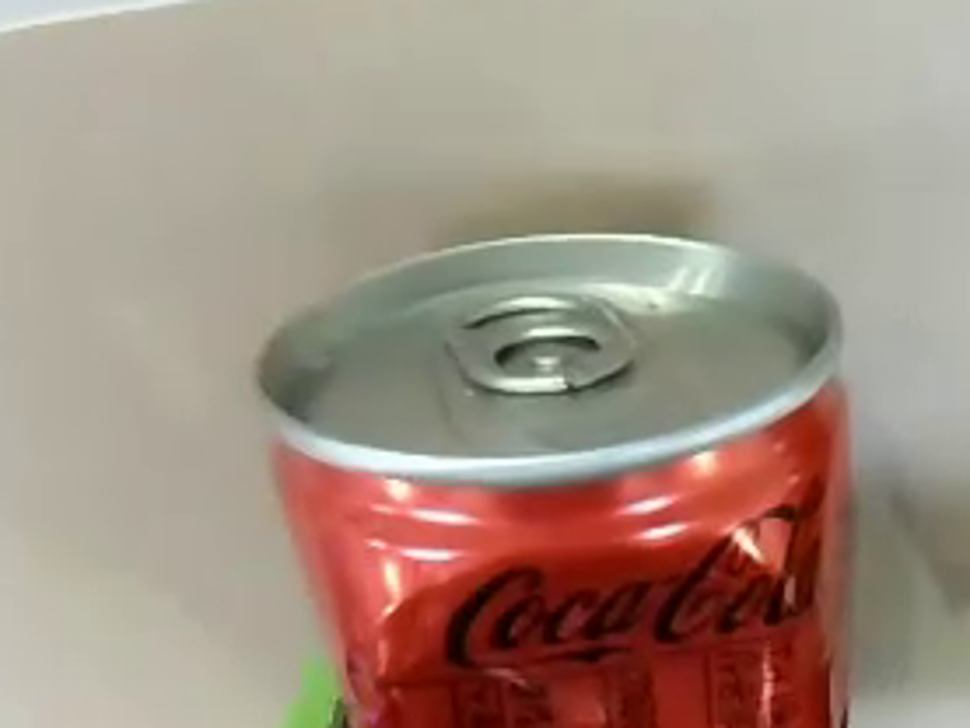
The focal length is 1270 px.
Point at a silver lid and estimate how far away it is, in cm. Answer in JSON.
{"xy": [523, 362], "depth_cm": 10.6}
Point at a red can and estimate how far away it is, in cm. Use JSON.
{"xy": [562, 449], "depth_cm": 9.2}
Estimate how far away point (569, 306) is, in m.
0.115
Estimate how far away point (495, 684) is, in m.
0.098
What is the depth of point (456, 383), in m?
0.102
